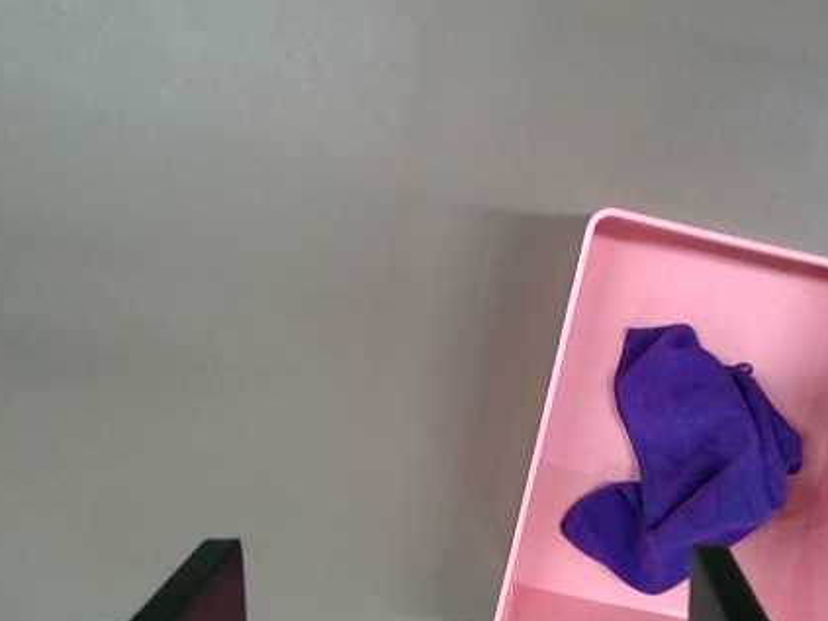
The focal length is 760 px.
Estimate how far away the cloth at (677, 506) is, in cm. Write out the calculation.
Physical size ≈ 18.9 cm
Opposite edges: (648, 593), (725, 367)
Size in the image = √((725 − 648)² + (593 − 367)²) = 239 px
Depth = focal length × physical size ÷ size in the image = 760 × 18.9 ÷ 239 = 60.1 cm
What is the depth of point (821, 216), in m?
0.562
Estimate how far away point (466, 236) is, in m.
0.567
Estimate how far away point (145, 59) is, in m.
0.547
